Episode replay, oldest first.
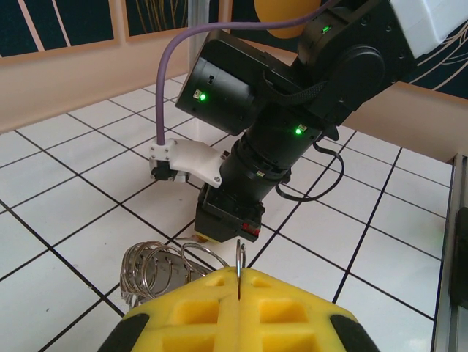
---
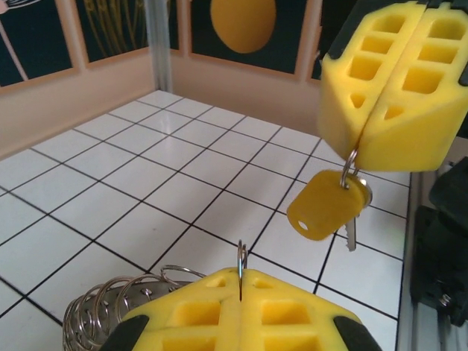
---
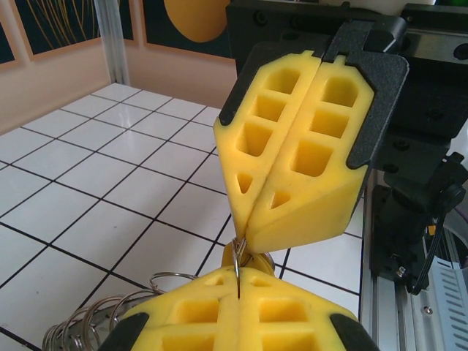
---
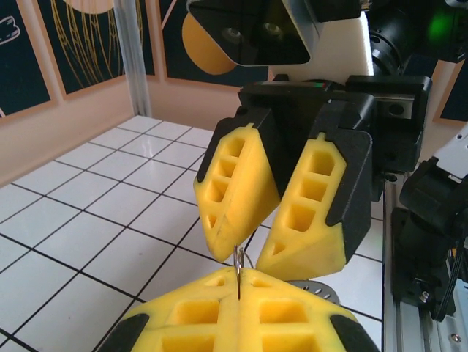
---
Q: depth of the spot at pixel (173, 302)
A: 2.8 in
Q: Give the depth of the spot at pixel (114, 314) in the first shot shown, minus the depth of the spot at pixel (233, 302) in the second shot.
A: 8.6 in
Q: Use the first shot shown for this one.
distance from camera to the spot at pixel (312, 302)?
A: 2.7 in
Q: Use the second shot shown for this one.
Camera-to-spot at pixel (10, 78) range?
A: 22.2 in
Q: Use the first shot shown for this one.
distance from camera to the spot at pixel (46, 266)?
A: 12.7 in
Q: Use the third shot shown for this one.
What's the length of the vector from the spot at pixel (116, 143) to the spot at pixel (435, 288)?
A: 23.1 in
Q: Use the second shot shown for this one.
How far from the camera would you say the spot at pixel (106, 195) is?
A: 19.6 in
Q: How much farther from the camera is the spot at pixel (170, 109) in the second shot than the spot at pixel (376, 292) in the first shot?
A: 17.4 in
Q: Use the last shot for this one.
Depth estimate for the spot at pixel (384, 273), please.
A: 16.4 in
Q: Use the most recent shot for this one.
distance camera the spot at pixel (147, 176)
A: 24.1 in
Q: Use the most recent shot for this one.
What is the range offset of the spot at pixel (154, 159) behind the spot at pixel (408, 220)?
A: 9.9 in
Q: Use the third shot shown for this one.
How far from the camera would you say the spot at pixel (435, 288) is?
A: 14.9 in
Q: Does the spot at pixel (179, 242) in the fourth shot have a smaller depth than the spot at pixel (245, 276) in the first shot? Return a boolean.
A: False
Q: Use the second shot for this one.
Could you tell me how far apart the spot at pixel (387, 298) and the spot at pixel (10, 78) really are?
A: 29.1 in
